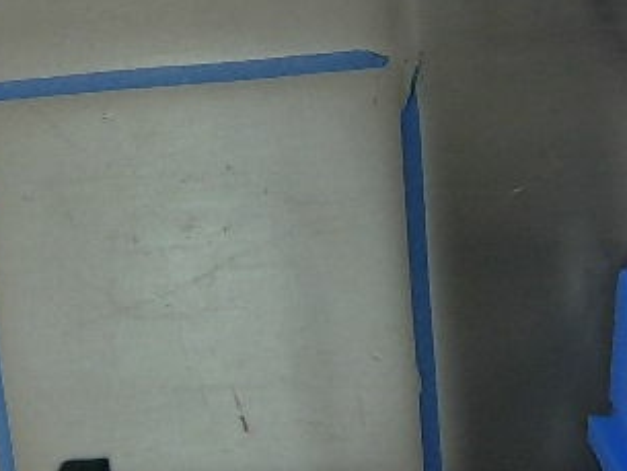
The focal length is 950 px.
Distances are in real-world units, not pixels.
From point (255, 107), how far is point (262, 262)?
0.08m

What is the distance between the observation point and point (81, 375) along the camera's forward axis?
53.9 centimetres

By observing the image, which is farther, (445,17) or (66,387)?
(66,387)

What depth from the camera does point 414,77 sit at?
487 millimetres

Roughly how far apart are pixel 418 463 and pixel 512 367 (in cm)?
7.6

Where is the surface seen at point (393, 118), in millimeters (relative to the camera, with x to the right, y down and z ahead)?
(42, -61, 493)

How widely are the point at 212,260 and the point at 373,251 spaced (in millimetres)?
87

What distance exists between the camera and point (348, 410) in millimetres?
533

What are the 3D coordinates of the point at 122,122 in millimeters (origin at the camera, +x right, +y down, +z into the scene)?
(-102, -60, 504)

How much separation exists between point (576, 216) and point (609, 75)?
0.247 ft

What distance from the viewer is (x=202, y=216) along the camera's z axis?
1.682 ft

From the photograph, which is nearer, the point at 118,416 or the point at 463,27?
the point at 463,27

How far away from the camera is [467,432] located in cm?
53.1

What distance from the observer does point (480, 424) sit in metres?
0.53

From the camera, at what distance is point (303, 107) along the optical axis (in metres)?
0.49

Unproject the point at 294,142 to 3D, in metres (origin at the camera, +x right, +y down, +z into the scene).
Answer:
(-0.010, -0.049, 0.500)

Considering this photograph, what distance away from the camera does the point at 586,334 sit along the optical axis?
513 millimetres

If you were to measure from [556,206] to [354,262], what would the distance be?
4.32 inches

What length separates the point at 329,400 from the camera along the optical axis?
1.747 ft

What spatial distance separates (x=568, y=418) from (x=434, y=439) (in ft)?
0.24
